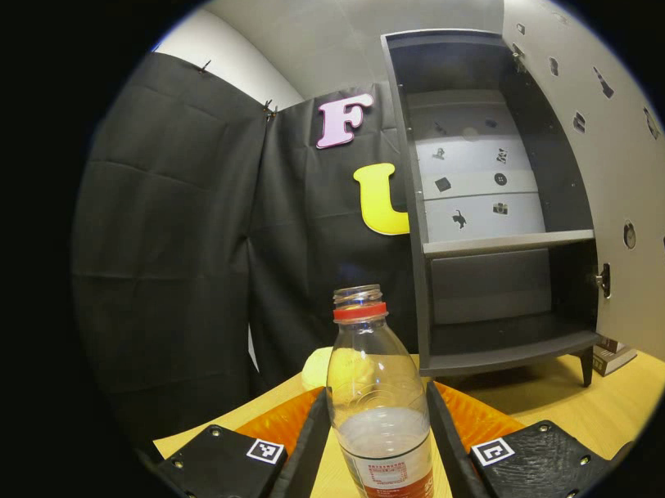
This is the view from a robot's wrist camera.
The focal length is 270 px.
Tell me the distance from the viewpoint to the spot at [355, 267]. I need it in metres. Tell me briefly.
Around 0.94 metres.

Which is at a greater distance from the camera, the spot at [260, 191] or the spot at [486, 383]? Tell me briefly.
Farther: the spot at [260, 191]

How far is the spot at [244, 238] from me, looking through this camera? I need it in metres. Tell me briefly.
The depth is 1.21 metres.

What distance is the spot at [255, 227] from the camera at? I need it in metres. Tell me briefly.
Approximately 1.22 metres.

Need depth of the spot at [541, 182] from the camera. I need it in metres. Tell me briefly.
Approximately 0.49 metres.

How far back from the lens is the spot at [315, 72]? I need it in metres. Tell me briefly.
Looks like 2.36 metres.

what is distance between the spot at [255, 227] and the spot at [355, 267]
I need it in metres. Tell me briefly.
It's about 0.56 metres.

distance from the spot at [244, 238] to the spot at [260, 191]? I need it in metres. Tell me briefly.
I'd say 0.28 metres.

